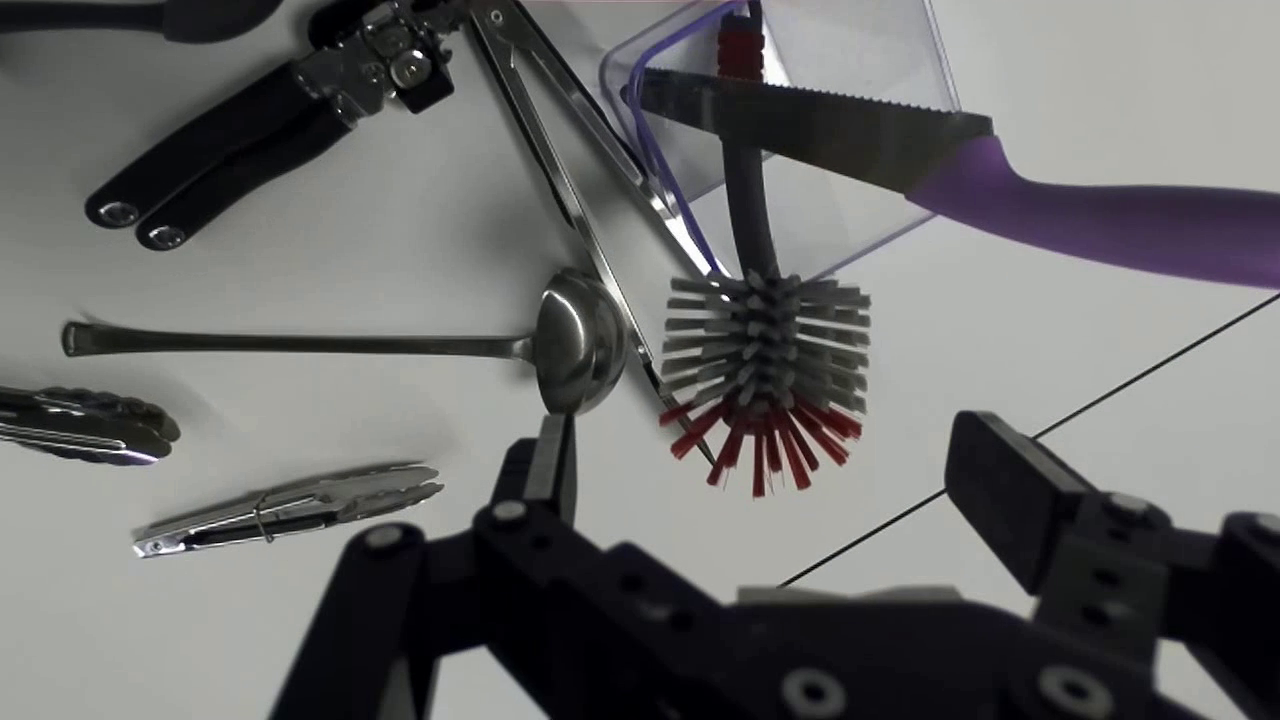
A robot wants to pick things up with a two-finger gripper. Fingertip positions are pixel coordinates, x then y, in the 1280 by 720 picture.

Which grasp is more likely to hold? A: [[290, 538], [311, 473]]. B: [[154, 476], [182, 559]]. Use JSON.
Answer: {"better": "A", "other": "off_balance"}

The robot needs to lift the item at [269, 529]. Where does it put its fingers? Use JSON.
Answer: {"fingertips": [[272, 474], [308, 540]]}

